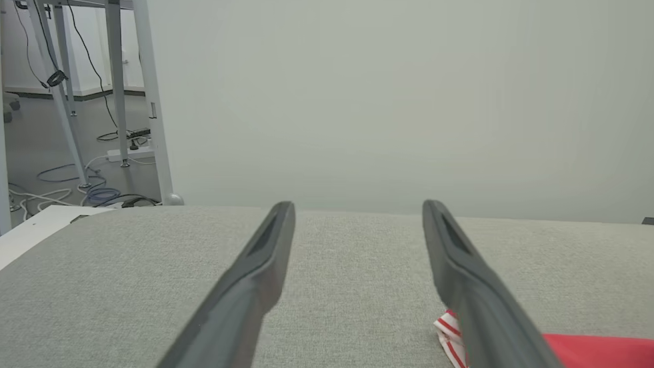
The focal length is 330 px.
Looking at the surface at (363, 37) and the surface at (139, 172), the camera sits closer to the surface at (363, 37).
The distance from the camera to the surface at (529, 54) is 0.60 meters.
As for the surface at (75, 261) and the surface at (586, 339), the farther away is the surface at (75, 261).
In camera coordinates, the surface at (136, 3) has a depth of 0.62 meters.
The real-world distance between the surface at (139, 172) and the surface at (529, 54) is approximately 1.53 meters.
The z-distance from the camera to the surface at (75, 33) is 2.30 meters.
